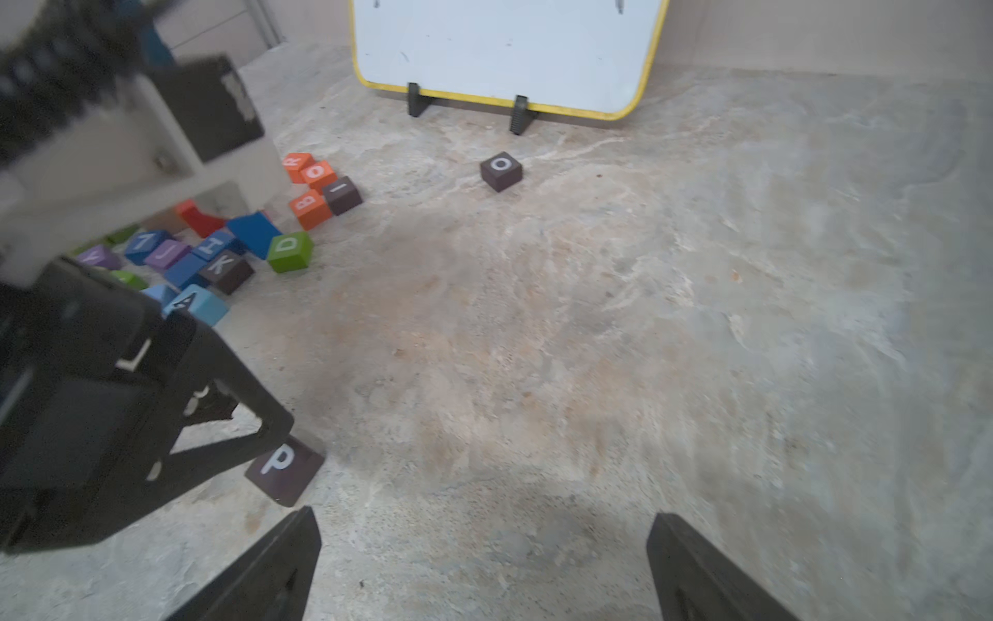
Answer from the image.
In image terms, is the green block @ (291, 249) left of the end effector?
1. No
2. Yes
2.
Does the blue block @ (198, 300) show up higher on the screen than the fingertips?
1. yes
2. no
1.
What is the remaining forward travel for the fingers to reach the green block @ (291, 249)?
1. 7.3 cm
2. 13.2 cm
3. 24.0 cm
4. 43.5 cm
3.
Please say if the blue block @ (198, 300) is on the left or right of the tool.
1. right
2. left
2.
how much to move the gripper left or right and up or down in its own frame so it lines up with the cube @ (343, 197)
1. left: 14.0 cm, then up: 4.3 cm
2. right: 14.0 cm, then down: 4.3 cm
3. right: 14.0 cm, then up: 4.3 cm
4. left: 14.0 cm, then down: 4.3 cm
1.
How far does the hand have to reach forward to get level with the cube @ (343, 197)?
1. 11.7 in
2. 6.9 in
1.
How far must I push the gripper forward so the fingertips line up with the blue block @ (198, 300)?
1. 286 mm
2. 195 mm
2.
